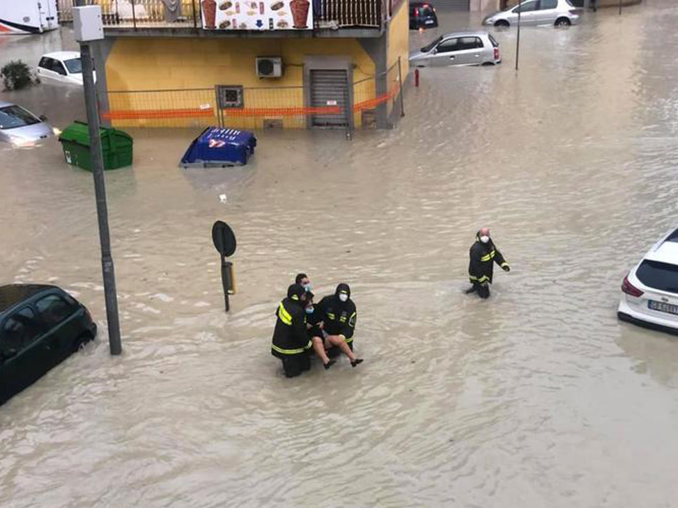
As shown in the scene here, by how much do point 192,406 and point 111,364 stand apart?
1651mm

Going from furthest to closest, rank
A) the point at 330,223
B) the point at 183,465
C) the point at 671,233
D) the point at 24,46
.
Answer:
the point at 24,46 > the point at 330,223 > the point at 671,233 > the point at 183,465

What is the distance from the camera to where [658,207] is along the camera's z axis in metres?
15.7

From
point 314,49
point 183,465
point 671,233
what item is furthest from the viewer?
point 314,49

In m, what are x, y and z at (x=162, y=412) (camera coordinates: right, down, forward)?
(-2.15, 1.93, 9.85)

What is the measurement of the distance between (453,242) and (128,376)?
641 cm

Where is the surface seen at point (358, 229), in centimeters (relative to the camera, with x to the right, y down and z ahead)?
(37, -46, 1514)

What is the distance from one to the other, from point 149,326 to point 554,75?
62.7ft

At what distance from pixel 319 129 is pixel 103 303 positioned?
10.6 metres

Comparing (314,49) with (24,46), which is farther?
(24,46)

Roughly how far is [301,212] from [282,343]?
615 cm

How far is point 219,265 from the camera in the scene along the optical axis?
13845 millimetres

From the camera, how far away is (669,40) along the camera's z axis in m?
32.2

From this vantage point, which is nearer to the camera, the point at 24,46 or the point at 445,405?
the point at 445,405

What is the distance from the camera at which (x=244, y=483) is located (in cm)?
856

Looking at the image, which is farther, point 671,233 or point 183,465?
point 671,233

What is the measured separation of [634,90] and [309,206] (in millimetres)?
13113

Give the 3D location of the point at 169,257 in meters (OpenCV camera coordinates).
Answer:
(-2.95, 0.07, 14.10)

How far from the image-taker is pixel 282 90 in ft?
71.8

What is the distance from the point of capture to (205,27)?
20.3m

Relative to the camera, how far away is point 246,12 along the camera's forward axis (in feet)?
65.9

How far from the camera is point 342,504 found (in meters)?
8.16

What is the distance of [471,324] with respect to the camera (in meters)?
11.7
